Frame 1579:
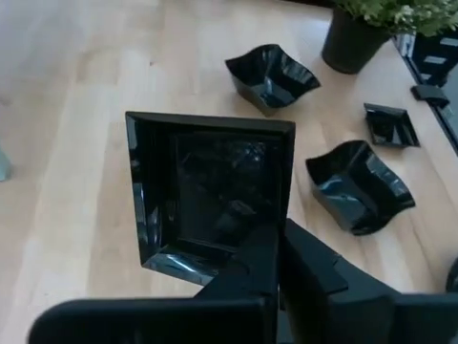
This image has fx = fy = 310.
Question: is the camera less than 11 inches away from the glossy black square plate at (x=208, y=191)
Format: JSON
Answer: {"value": true}

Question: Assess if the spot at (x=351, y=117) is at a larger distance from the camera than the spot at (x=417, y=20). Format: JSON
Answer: {"value": true}

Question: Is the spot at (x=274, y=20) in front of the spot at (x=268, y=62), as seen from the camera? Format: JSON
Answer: {"value": false}

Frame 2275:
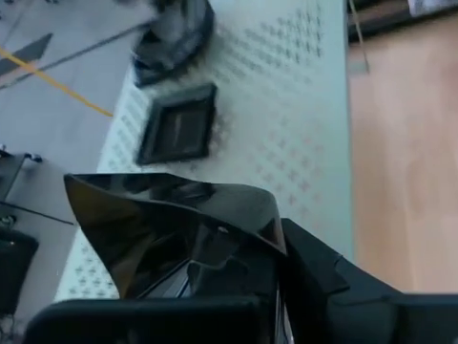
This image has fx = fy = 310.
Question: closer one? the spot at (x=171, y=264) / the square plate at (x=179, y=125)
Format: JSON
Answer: {"value": "spot at (x=171, y=264)"}

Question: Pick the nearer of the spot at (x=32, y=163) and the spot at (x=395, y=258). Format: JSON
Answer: {"value": "spot at (x=395, y=258)"}

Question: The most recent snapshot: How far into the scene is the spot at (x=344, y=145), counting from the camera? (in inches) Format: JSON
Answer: {"value_in": 6.9}

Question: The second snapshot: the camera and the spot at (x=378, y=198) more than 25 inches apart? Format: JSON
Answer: {"value": false}

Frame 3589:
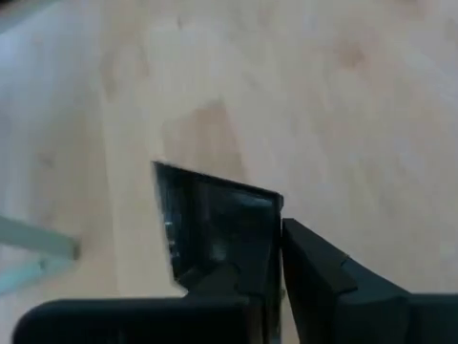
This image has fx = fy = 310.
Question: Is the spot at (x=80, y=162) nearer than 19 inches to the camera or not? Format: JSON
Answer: {"value": true}

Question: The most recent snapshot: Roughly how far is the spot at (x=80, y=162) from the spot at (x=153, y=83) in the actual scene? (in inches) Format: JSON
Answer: {"value_in": 3.2}

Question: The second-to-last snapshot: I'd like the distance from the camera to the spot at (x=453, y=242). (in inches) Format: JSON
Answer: {"value_in": 9.9}

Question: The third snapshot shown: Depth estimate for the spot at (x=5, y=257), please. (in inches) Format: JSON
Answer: {"value_in": 8.9}

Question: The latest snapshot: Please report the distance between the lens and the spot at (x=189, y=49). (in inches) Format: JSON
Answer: {"value_in": 9.7}

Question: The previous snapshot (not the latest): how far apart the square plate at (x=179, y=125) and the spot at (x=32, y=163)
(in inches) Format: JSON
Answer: {"value_in": 112.2}

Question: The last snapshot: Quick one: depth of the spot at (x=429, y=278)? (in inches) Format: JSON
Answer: {"value_in": 5.2}

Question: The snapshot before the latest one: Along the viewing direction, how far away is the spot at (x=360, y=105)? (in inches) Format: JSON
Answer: {"value_in": 13.7}

